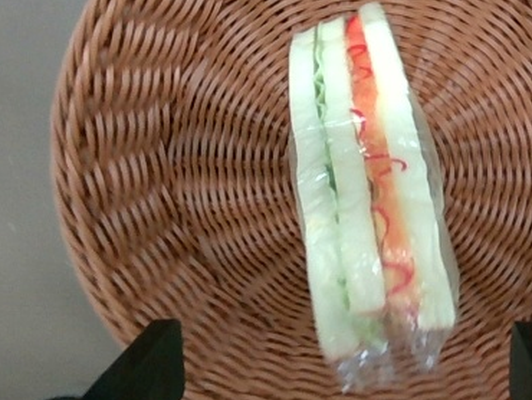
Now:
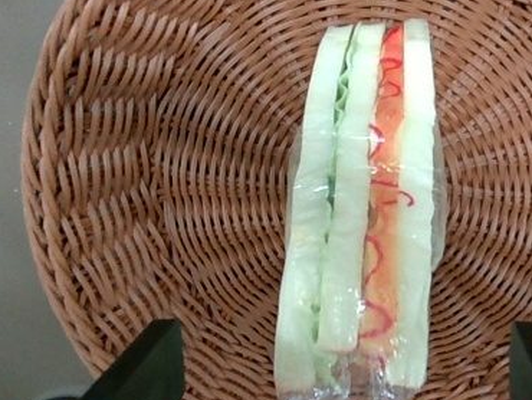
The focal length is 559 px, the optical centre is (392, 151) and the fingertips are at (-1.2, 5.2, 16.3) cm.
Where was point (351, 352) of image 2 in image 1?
[381, 310]
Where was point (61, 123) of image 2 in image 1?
[82, 138]
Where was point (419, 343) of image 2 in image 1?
[441, 286]
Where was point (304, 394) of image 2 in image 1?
[351, 358]
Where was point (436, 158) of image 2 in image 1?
[418, 122]
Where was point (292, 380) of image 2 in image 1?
[338, 347]
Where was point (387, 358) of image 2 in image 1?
[416, 308]
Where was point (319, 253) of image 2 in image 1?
[333, 233]
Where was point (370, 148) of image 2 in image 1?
[356, 130]
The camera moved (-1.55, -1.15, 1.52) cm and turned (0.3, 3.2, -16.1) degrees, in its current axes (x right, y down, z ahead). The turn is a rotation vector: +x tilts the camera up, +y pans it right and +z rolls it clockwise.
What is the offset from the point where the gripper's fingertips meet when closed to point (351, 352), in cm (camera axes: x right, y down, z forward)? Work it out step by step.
Same point in image 1: (381, 310)
Lens distortion: small
With the camera's turn undone = (381, 310) rotated by (-0.3, -3.2, 16.1) degrees = (306, 300)
Disparity in y = 300 − 352 = -52 px
Pixels from centre = 300 − 151 = 149 px
Depth = (focal length × move down − pixels from centre × move ahead) ÷ disparity = (559 × (-1.15) − 149 × 1.52) ÷ (-52) = (-642.85 − 226.48) ÷ (-52) = -869.33 ÷ (-52) = 16.7 cm
Right of the camera = (x − centre x) × depth ÷ focal length = (351 − 392) × 16.7 ÷ 559 = -1.2 cm
Down from the camera = (y − centre y) × depth ÷ focal length = (352 − 151) × 16.7 ÷ 559 = 6.0 cm
Offset = (right, down, depth) − fingertips = (-1.2, 6.0, 16.7) − (-1.2, 5.2, 16.3) = (0.0, 0.8, 0.4) cm
Would closing now pinch that exact spot? yes
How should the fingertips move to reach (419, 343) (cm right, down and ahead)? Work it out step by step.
Same point in image 1: (441, 286)
Lens distortion: small
With the camera's turn undone = (441, 286) rotated by (-0.3, -3.2, 16.1) degrees = (370, 293)
Disparity in y = 293 − 343 = -50 px
Pixels from centre = 293 − 151 = 142 px
Depth = (focal length × move down − pixels from centre × move ahead) ÷ disparity = (559 × (-1.15) − 142 × 1.52) ÷ (-50) = (-642.85 − 215.84) ÷ (-50) = -858.69 ÷ (-50) = 17.2 cm
Right of the camera = (x − centre x) × depth ÷ focal length = (419 − 392) × 17.2 ÷ 559 = 0.8 cm
Down from the camera = (y − centre y) × depth ÷ focal length = (343 − 151) × 17.2 ÷ 559 = 5.9 cm
Offset = (right, down, depth) − fingertips = (0.8, 5.9, 17.2) − (-1.2, 5.2, 16.3) = (2.0, 0.7, 0.9) cm
Would closing now pinch that exact spot? maybe
